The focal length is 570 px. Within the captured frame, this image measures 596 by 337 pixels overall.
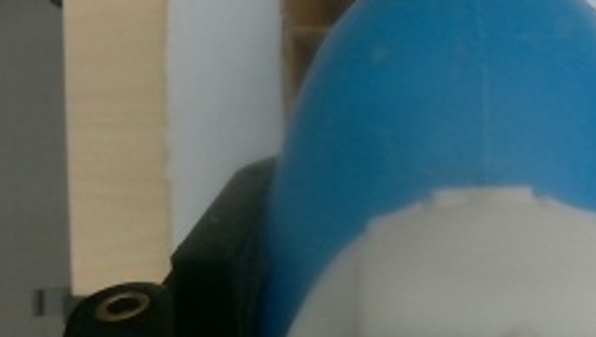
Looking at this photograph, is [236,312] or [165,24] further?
[165,24]

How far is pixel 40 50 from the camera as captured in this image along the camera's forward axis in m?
1.195

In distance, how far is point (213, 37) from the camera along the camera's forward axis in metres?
0.403

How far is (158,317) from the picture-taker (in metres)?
0.072

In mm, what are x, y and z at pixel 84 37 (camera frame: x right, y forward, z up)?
(-152, 440, 95)

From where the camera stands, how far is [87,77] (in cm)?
43.9

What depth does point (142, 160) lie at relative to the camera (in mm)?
429

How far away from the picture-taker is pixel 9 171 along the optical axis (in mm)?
1211

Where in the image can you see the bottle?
(471, 105)

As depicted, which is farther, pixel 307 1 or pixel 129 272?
pixel 129 272

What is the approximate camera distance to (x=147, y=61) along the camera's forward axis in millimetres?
428

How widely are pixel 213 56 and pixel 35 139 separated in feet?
2.991

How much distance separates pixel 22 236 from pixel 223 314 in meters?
1.245

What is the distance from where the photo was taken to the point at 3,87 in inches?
47.78

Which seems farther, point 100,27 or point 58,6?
point 58,6

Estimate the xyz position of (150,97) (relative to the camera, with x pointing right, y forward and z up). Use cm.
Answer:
(-10.3, 42.8, 5.1)

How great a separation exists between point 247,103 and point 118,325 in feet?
1.088
